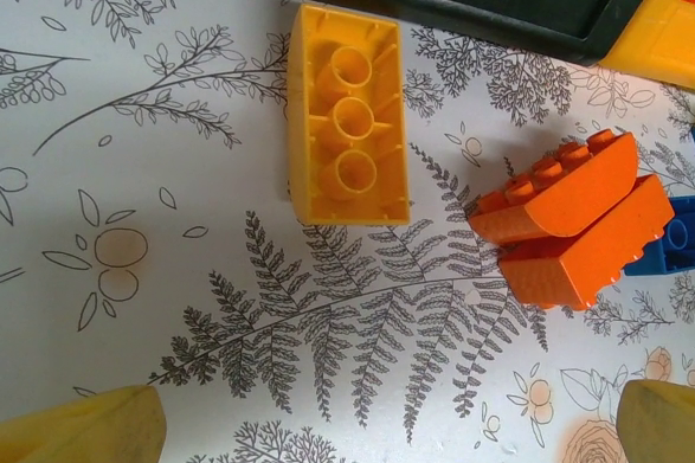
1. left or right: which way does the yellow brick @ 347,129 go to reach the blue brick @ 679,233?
right
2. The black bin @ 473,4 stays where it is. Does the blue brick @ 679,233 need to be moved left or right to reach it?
left
